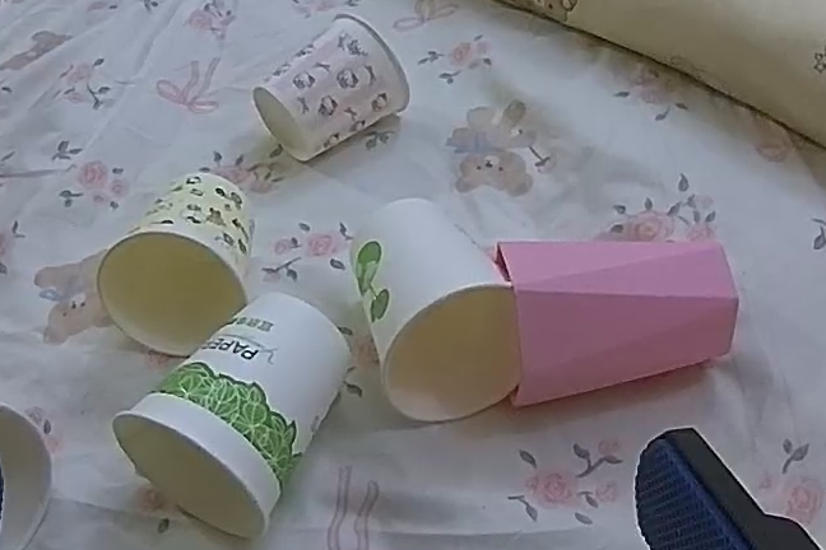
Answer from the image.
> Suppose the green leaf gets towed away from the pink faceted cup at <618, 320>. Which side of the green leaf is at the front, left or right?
left
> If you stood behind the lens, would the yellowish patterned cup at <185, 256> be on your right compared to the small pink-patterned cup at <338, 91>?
no
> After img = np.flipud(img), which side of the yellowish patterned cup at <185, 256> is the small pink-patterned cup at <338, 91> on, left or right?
right
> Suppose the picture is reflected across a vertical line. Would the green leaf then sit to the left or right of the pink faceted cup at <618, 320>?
right
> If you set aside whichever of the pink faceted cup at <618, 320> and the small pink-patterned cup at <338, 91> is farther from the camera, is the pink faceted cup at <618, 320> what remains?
yes
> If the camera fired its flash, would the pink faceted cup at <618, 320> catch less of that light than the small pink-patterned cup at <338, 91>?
no
